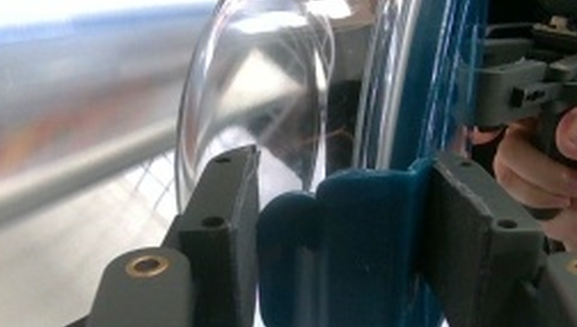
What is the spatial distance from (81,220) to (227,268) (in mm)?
363

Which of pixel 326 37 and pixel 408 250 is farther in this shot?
pixel 326 37

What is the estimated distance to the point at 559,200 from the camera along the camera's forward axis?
26.6 cm

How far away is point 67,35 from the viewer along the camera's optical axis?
0.13 m

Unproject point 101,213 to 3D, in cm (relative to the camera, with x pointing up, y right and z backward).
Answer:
(-4.3, -15.7, -42.4)

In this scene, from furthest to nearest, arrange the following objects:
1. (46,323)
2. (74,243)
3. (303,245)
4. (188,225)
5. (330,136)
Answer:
(74,243) > (46,323) > (330,136) > (303,245) > (188,225)

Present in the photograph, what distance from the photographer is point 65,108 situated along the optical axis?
0.15 m

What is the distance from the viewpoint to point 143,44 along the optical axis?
0.539ft

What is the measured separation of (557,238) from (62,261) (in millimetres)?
339

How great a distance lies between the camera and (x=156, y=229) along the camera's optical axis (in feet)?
1.45

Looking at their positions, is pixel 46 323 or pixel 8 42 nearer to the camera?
pixel 8 42

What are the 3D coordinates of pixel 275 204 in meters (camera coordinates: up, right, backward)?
(-0.009, -0.003, -0.106)

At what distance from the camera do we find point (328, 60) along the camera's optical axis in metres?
0.13

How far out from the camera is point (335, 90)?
0.13 metres

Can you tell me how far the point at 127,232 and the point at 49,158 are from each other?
0.26 metres

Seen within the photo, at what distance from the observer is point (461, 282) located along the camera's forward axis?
0.09m

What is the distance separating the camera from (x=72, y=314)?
0.34 m

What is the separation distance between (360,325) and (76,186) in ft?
0.45

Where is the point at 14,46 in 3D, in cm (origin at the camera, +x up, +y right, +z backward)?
(2.7, -6.4, -12.0)

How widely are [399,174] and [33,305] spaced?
0.32m

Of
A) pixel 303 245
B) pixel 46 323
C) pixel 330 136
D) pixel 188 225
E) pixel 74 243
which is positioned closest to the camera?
pixel 188 225

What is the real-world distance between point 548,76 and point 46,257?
344mm
